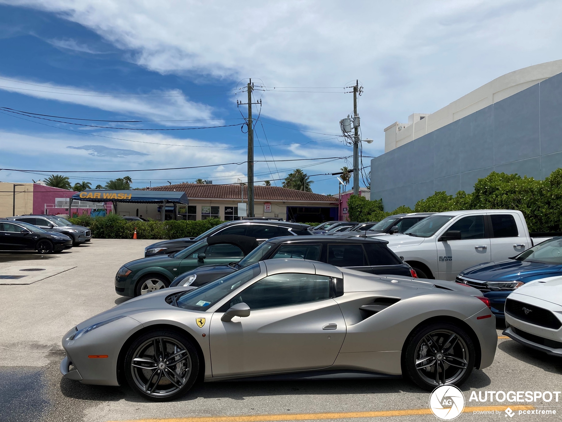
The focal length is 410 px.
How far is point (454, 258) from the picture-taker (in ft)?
29.2

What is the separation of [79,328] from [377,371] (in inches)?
120

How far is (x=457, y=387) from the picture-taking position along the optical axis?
4238 millimetres

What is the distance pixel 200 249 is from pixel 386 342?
5139mm

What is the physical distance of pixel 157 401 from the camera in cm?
392

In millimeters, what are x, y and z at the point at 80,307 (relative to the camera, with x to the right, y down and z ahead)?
(-3892, 1883, 8047)

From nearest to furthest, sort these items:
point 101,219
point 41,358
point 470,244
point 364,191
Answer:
point 41,358 → point 470,244 → point 101,219 → point 364,191

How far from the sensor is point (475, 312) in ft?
14.0

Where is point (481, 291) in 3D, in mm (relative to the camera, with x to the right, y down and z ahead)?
(3248, 1298, 6715)

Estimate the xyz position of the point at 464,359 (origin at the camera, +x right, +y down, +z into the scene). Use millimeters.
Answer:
(1878, 1510, 4223)

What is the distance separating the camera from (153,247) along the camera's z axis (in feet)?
35.4

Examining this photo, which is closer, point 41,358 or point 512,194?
point 41,358

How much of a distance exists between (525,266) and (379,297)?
13.7 ft

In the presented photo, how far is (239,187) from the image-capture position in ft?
158

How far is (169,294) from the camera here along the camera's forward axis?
16.2 feet

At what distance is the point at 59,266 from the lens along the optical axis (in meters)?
13.9

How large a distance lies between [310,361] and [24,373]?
10.7 feet

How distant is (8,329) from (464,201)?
1505 cm

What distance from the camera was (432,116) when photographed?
31062 millimetres

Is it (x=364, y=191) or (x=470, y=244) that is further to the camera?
(x=364, y=191)

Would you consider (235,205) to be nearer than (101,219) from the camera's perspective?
No

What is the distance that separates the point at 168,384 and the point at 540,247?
6.99 meters

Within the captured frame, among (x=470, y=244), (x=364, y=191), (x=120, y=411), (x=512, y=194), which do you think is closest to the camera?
(x=120, y=411)
